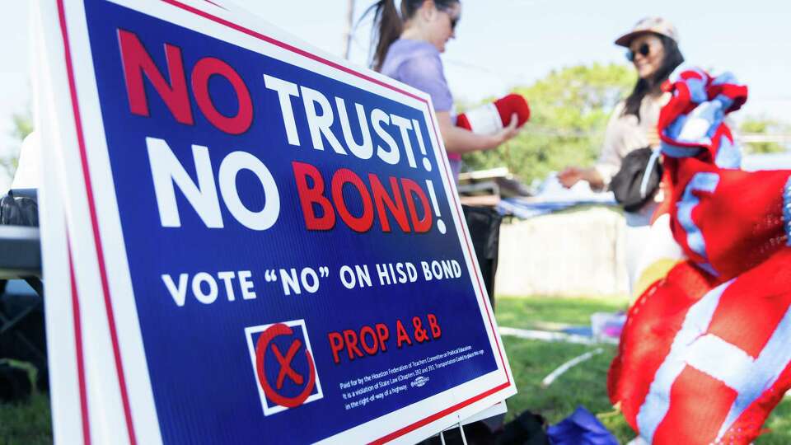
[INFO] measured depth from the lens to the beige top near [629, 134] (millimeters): 3494
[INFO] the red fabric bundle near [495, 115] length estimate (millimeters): 237
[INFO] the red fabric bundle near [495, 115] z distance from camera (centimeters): 298.5
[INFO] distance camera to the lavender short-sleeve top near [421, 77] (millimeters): 2832
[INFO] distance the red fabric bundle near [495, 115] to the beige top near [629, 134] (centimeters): 74.6
